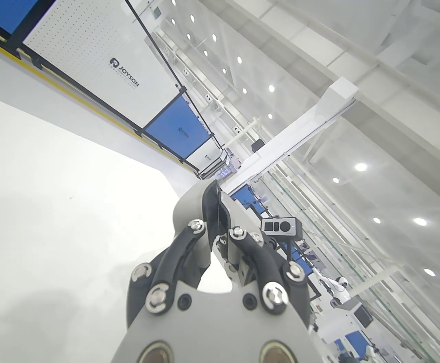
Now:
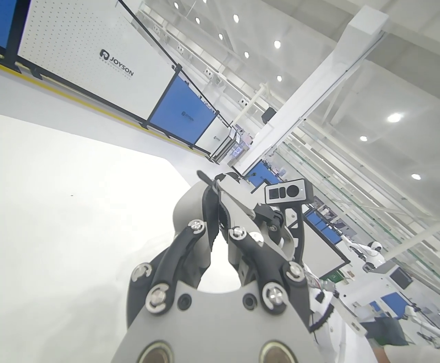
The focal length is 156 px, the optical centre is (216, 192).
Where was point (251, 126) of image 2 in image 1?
[240, 152]
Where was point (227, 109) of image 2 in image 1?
[221, 132]
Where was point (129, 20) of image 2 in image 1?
[143, 36]
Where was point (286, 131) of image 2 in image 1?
[272, 163]
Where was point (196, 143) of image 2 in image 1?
[187, 159]
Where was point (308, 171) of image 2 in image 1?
[287, 201]
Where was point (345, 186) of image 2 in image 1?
[319, 220]
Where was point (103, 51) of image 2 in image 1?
[113, 59]
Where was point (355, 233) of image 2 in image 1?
[325, 267]
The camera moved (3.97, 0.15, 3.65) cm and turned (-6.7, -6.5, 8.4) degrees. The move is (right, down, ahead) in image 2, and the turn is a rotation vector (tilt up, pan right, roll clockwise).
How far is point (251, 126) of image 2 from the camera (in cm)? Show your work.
Same point in image 1: (240, 152)
Lens distortion: small
With the camera's turn undone = (240, 152) rotated by (6.7, 6.5, -8.4) degrees = (252, 126)
Disparity in x = 252 − 251 = 1 px, too small to triangulate
Estimated depth ≈ 459.2 cm
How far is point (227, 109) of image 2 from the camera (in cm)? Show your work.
Same point in image 1: (221, 132)
Lens distortion: small
With the camera's turn undone = (221, 132) rotated by (6.7, 6.5, -8.4) degrees = (229, 108)
Disparity in x = 229 − 227 = 2 px, too small to triangulate
Estimated depth ≈ 467.8 cm
